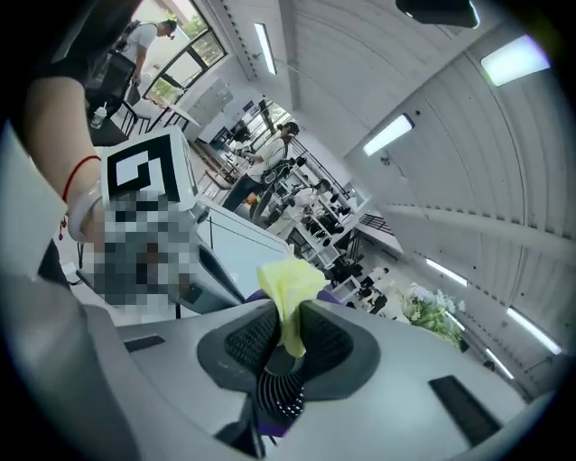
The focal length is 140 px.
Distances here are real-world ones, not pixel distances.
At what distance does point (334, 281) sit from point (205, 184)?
14.128 feet

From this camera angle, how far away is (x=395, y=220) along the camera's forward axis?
348.4cm

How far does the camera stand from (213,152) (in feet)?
11.602

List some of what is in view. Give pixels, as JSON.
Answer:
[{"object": "crumpled pale yellow cloth", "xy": [288, 284]}]

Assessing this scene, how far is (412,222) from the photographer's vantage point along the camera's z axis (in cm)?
275.6

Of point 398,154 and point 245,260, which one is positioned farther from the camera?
point 398,154

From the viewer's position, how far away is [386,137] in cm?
139.3

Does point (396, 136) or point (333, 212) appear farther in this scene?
point (333, 212)

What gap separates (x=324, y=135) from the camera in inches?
127.34

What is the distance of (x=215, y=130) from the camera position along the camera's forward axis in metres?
3.397

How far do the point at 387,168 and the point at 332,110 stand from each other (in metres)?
1.688

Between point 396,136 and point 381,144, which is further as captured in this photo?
point 381,144

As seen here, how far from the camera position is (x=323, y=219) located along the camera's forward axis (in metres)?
3.293

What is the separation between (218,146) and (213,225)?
17.044 ft

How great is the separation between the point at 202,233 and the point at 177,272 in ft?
0.911

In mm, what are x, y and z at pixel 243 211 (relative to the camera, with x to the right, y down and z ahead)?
(-860, -365, 2535)

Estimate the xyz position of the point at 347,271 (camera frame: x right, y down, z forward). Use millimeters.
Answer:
(1800, 1268, 3838)

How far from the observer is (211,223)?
0.387m
